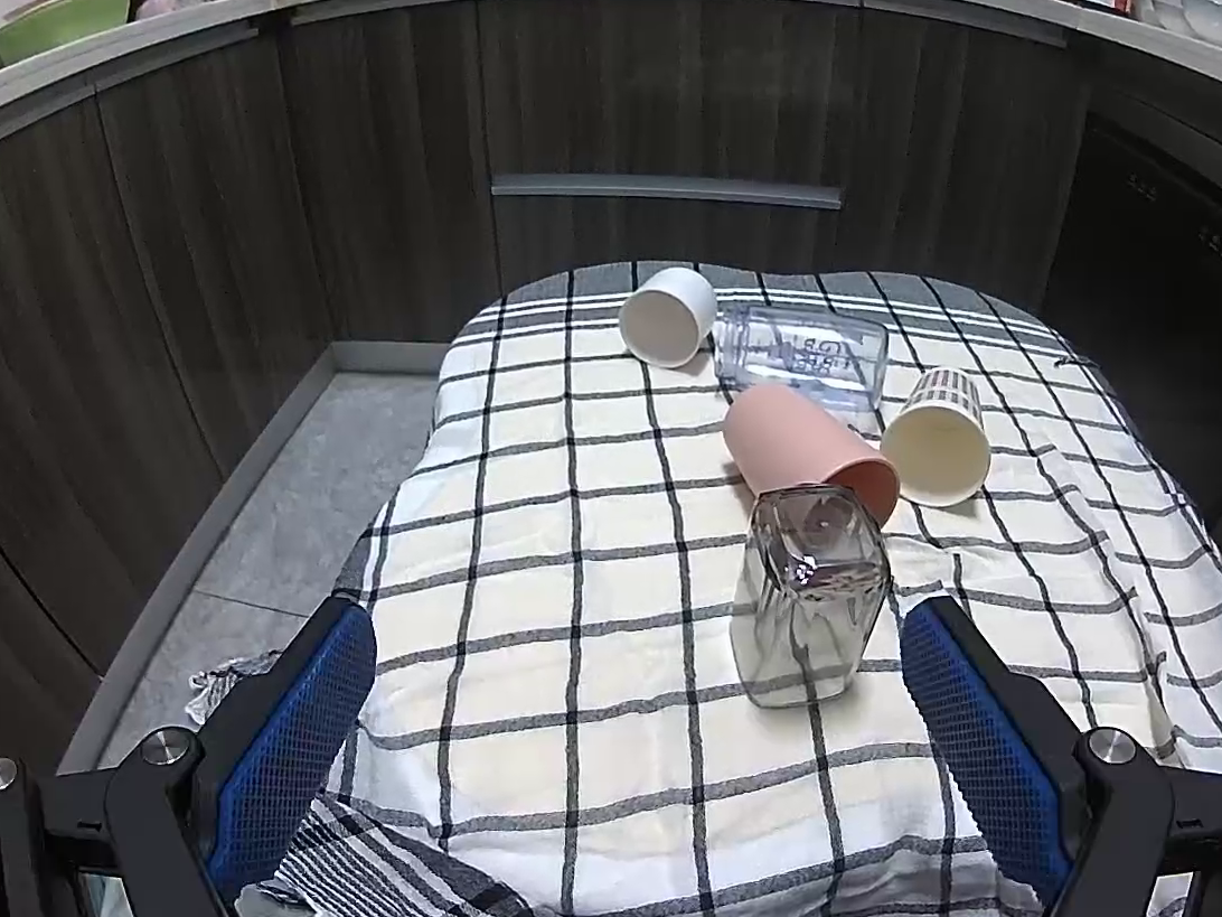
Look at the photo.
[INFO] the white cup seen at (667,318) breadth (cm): 8
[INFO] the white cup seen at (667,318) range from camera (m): 0.53
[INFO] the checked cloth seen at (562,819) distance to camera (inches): 10
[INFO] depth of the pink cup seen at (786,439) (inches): 15
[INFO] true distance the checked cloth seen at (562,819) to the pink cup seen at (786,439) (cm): 24
